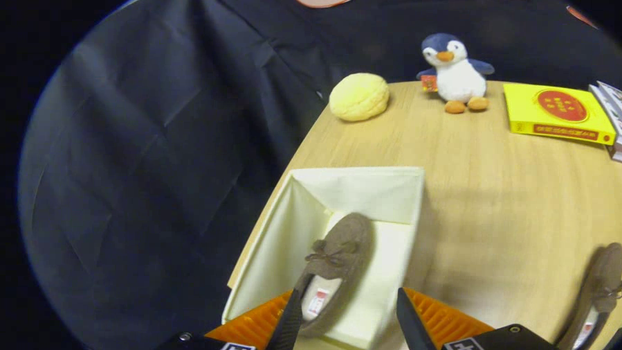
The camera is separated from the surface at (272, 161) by 108.2cm.
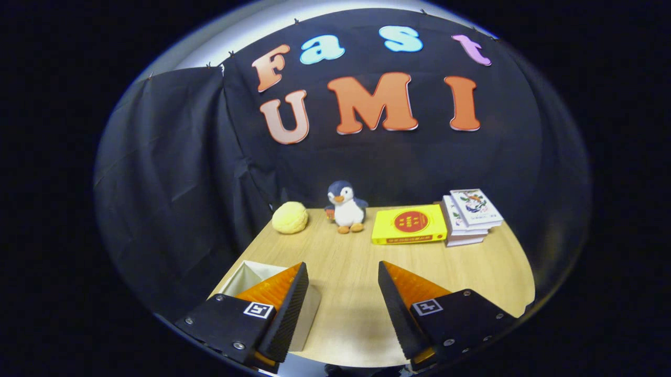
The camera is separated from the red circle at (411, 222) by 58.7cm.
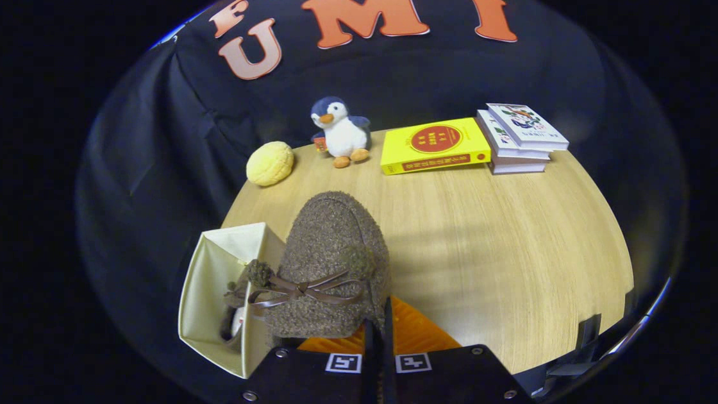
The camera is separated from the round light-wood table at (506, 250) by 30.1cm.
